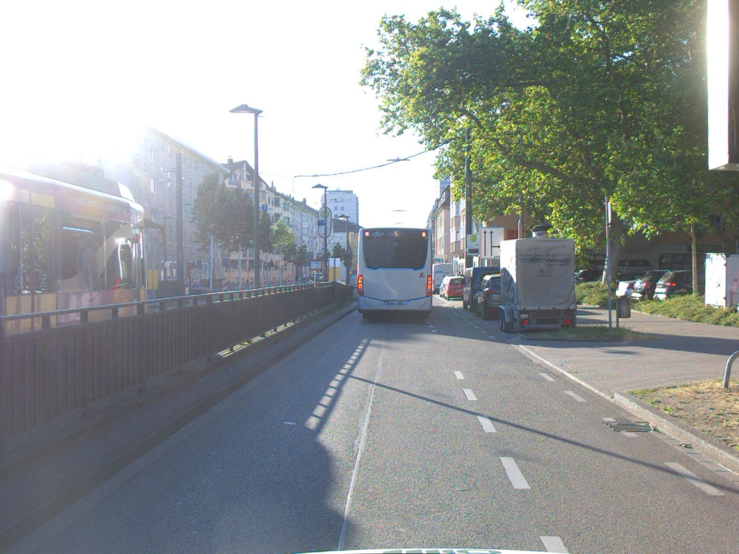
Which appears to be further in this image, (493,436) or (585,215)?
(585,215)

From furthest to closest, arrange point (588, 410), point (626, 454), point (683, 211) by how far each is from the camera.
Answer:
point (683, 211) → point (588, 410) → point (626, 454)

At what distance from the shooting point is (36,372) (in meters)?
5.76

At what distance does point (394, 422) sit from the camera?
783 cm

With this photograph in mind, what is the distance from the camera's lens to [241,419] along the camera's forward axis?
7.99m

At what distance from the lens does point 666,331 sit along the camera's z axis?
19194 mm

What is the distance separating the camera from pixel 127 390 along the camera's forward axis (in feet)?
24.8

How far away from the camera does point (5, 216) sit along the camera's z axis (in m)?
10.3

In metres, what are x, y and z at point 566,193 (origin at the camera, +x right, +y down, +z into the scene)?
(9.70, -3.93, 36.30)

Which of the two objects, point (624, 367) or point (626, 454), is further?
point (624, 367)

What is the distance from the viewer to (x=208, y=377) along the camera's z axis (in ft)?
33.3

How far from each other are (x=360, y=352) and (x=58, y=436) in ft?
31.5

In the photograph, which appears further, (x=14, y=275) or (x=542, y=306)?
(x=542, y=306)

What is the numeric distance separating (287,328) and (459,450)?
1110cm

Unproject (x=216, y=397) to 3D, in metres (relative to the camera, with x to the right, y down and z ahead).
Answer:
(-1.80, 1.35, 8.88)

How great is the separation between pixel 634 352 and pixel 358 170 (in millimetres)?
31121

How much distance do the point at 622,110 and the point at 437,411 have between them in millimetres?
30064

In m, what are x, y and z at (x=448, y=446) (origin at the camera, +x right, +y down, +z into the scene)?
(0.72, 1.47, 6.77)

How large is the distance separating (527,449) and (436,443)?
86 centimetres

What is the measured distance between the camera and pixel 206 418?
8.11 metres

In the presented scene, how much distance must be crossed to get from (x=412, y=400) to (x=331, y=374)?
269 cm

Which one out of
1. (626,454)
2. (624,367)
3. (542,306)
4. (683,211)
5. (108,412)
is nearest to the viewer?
(626,454)

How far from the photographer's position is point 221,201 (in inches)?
2018
